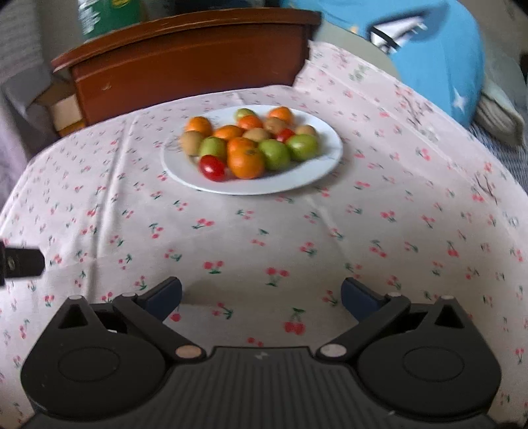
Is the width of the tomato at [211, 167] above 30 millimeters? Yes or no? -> No.
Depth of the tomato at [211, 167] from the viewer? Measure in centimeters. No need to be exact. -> 21 centimeters.
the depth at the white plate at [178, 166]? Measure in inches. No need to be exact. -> 9 inches.
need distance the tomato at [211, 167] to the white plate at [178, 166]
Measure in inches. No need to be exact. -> 2 inches.
